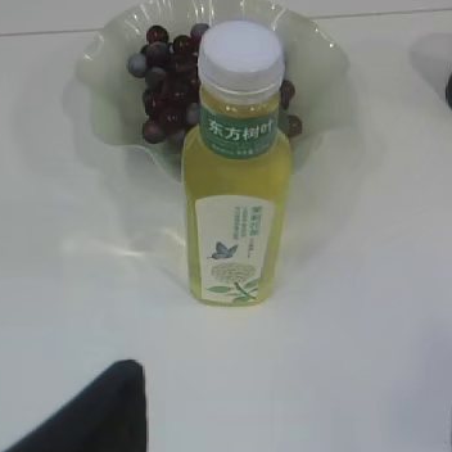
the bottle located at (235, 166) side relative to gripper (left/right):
left
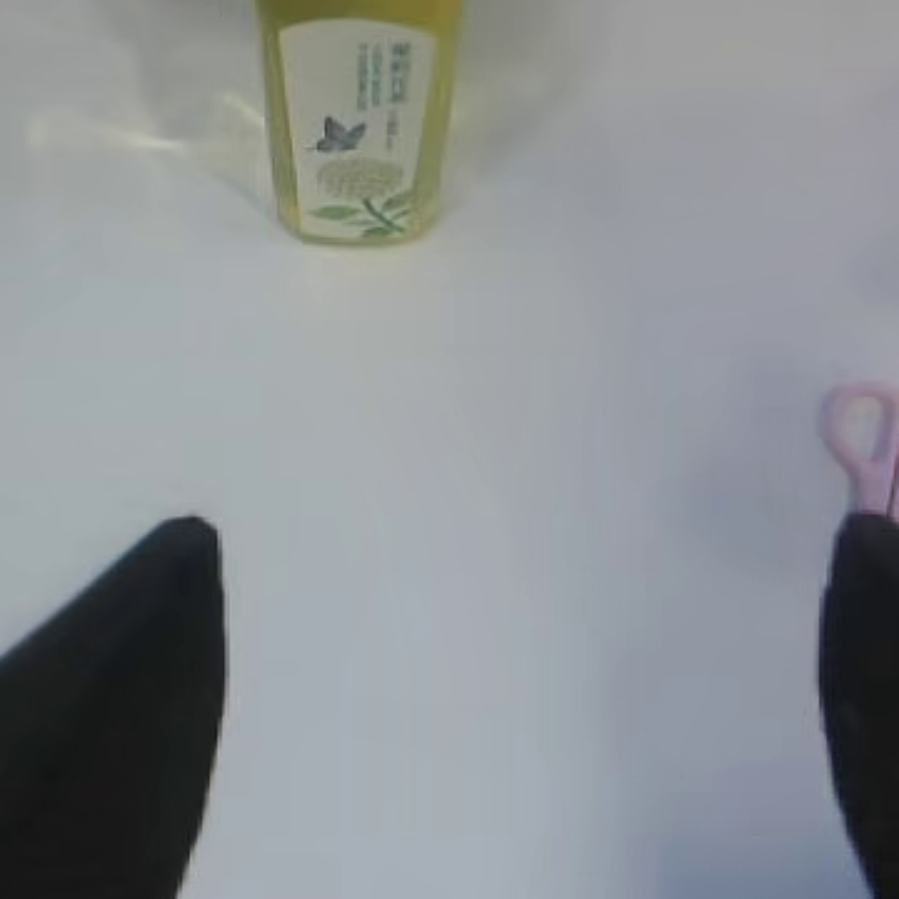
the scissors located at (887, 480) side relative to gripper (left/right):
right
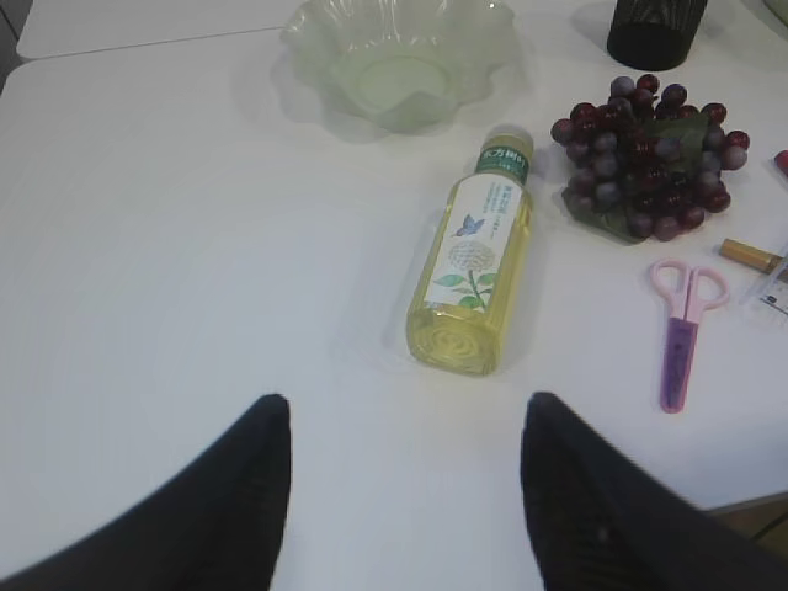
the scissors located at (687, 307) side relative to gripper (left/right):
right
